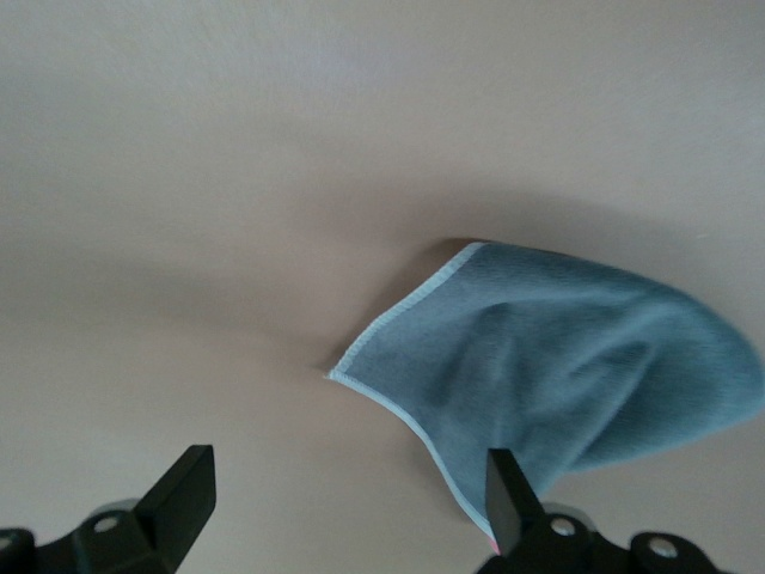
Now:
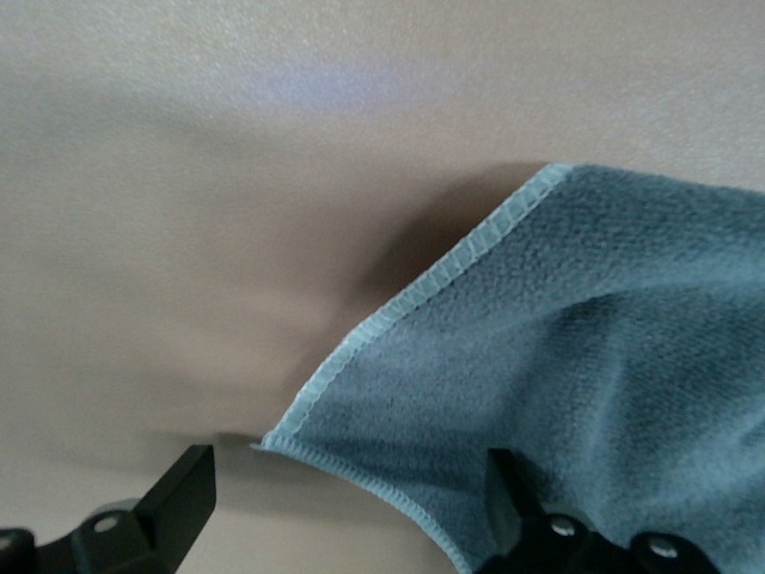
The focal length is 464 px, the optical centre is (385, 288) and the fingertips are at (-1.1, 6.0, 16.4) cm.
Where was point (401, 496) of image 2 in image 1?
[399, 409]
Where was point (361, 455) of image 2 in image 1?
[379, 385]
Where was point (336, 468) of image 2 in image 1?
[366, 391]
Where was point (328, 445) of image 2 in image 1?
[361, 379]
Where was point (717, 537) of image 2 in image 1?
[562, 428]
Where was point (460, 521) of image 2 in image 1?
[428, 421]
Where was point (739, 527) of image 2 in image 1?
[572, 422]
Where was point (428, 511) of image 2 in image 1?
[413, 417]
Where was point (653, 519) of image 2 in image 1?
[531, 419]
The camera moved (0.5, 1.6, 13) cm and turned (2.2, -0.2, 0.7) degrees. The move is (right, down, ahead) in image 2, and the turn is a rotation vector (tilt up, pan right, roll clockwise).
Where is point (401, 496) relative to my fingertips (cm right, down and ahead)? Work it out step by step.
Match in image 1: (399, 409)
Lens distortion: small
Corrected for the turn = (399, 409) rotated by (-2.2, 0.2, -0.7) degrees = (402, 428)
Disparity in y = 428 - 496 = -68 px
Pixels from centre = 428 - 288 = 140 px
Depth = (focal length * move down - pixels from centre * move ahead) / disparity = (464 * 1.6 - 140 * 13) / (-68) = (742.4 - 1820) / (-68) = -1077.6 / (-68) = 15.8 cm
Right of the camera = (x - centre x) * depth / focal length = (401 - 385) * 15.8 / 464 = 0.5 cm
Down from the camera = (y - centre y) * depth / focal length = (496 - 288) * 15.8 / 464 = 7.1 cm
From the fingertips = (right, down, depth) - fingertips = (0.5, 7.1, 15.8) - (-1.1, 6.0, 16.4) = (1.6, 1.1, -0.6) cm
Between the fingers? maybe
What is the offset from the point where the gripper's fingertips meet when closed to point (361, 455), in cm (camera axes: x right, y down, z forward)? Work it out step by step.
Match in image 1: (379, 385)
Lens distortion: small
Corrected for the turn = (379, 385) rotated by (-2.2, 0.2, -0.7) degrees = (382, 404)
Disparity in y = 404 - 455 = -51 px
Pixels from centre = 404 - 288 = 116 px
Depth = (focal length * move down - pixels from centre * move ahead) / disparity = (464 * 1.6 - 116 * 13) / (-51) = (742.4 - 1508) / (-51) = -765.6 / (-51) = 15.0 cm
Right of the camera = (x - centre x) * depth / focal length = (361 - 385) * 15.0 / 464 = -0.8 cm
Down from the camera = (y - centre y) * depth / focal length = (455 - 288) * 15.0 / 464 = 5.4 cm
From the fingertips = (right, down, depth) - fingertips = (-0.8, 5.4, 15.0) - (-1.1, 6.0, 16.4) = (0.3, -0.6, -1.4) cm
Between the fingers? yes
